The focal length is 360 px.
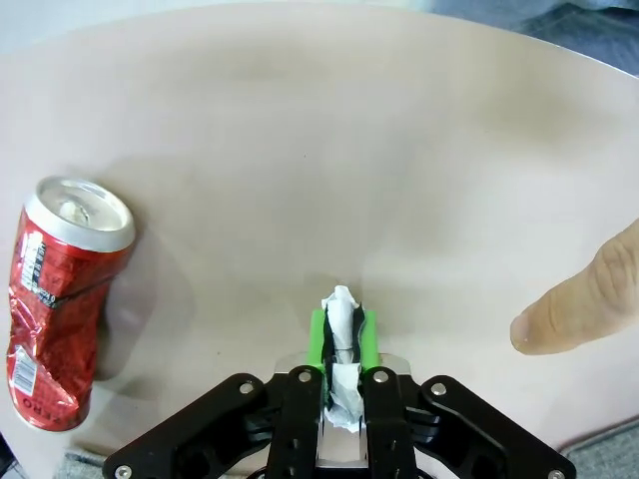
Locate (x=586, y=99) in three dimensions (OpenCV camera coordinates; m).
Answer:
(0.126, -0.070, 0.131)

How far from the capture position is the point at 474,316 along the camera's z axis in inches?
6.41

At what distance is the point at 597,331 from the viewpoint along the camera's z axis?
7.4 cm

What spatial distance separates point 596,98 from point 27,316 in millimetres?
271

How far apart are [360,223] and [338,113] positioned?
4.6 centimetres

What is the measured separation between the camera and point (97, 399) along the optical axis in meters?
0.183

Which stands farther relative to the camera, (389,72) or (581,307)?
(389,72)

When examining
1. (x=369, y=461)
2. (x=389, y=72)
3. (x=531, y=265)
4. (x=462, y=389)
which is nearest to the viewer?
(x=369, y=461)

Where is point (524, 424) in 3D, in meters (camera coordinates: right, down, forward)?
(0.128, 0.115, 0.186)

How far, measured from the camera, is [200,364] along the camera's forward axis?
172mm

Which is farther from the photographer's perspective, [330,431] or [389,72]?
[330,431]

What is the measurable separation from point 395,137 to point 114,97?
4.92 inches

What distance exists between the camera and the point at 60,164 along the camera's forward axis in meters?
0.142

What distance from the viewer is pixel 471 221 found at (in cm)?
14.9

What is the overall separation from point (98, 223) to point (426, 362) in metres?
0.162

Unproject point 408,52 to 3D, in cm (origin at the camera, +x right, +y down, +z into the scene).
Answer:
(3.5, -7.7, 13.0)

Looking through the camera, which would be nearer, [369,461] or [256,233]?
[369,461]

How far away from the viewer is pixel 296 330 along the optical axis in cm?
16.5

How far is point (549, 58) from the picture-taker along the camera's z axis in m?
0.126

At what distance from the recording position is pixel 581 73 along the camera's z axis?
0.417 ft

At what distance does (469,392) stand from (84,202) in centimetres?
16.0

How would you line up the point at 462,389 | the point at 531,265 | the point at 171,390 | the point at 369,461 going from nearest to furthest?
the point at 369,461
the point at 462,389
the point at 531,265
the point at 171,390

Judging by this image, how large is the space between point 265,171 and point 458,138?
8.1 cm
